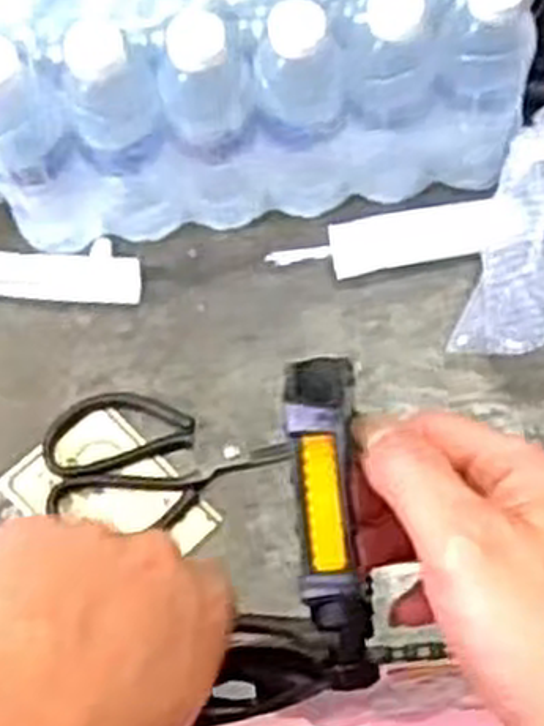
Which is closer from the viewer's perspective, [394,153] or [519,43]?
[519,43]

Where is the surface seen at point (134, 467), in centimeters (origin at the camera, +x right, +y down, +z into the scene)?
(-9.5, 7.4, 83.9)

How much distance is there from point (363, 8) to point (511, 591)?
0.480 meters

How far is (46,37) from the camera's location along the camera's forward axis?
2.342 feet

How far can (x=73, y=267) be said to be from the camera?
2.926 ft

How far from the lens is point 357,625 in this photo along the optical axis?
41.6cm

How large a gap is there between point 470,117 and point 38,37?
28.8cm

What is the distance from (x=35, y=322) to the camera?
0.882m

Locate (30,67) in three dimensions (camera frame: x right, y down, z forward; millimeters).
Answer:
(-144, -178, 723)

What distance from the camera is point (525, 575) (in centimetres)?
32.8

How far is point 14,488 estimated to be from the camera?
2.738ft

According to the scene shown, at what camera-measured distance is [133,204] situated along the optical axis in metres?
0.883

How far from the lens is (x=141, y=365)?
86.7 centimetres

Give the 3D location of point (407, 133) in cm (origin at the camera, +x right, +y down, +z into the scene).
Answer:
(9.4, -15.9, 81.2)

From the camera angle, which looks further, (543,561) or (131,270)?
(131,270)

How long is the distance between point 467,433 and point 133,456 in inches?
19.47

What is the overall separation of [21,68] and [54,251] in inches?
7.62

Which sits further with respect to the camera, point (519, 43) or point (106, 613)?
point (519, 43)

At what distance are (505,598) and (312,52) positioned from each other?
0.493 m

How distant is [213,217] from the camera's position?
0.904m

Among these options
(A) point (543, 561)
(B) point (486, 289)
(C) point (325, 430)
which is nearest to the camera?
(A) point (543, 561)

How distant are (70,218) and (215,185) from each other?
0.389 ft

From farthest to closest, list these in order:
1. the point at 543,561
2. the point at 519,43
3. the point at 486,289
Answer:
the point at 486,289, the point at 519,43, the point at 543,561
